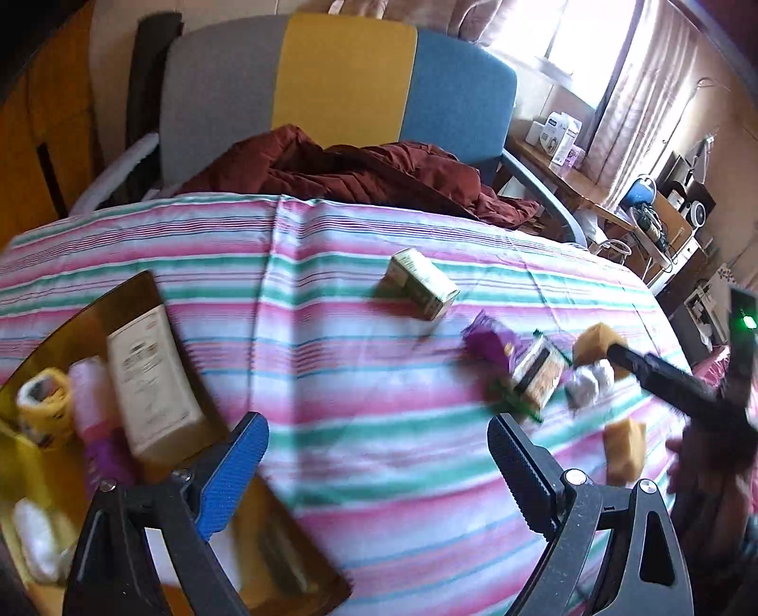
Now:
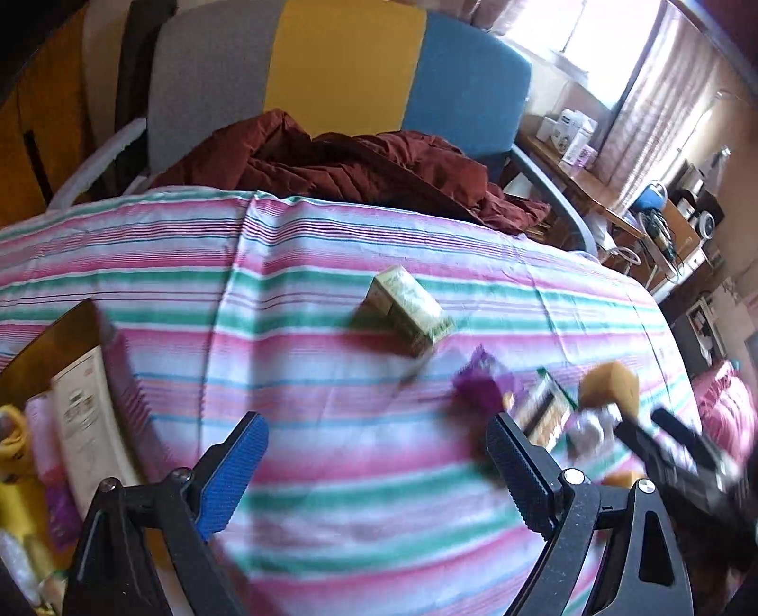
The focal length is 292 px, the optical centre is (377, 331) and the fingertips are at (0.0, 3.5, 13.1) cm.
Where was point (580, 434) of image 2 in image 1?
[577, 386]
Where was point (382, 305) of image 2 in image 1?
[399, 279]
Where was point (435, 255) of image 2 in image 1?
[439, 244]
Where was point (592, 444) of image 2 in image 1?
[589, 396]
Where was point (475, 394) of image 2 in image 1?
[481, 349]
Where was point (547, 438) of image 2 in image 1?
[546, 384]
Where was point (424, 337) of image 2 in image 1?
[435, 303]
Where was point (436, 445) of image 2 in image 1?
[453, 387]
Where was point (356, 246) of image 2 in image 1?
[373, 237]
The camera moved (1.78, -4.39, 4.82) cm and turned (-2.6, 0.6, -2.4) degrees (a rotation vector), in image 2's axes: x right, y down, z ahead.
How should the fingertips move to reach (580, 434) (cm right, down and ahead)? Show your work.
Same point in image 1: (577, 386)
Lens distortion: too large to triangulate
Estimated depth ≈ 22.4 cm
Right of the camera ≈ 20.1 cm
Down from the camera ≈ 10.2 cm
From the fingertips = (right, down, depth) − fingertips = (20.1, 10.2, 22.4) − (0.0, 3.5, 13.1) = (20.1, 6.7, 9.3) cm
Would closing now pinch that exact spot? no
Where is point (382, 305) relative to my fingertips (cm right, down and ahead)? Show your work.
Same point in image 1: (399, 279)
Lens distortion: small
Without the rotation = (399, 279) rotated by (2.6, -0.6, 2.4) degrees = (399, 266)
Parallax in y = 266 − 305 = -39 px
Pixels from centre = 266 − 331 = -65 px
Depth = (focal length × move down − pixels from centre × move ahead) / parallax = (292 × (-4.39) − (-65) × 4.82) / (-39) = (-1281.88 − (-313.3)) / (-39) = -968.58 / (-39) = 24.8 cm
Right of the camera = (x − centre x) × depth / focal length = (382 − 377) × 24.8 / 292 = 0.4 cm
Down from the camera = (y − centre y) × depth / focal length = (305 − 331) × 24.8 / 292 = -2.2 cm
From the fingertips = (right, down, depth) − fingertips = (0.4, -2.2, 24.8) − (0.0, 3.5, 13.1) = (0.4, -5.7, 11.7) cm
Would closing now pinch that exact spot? no
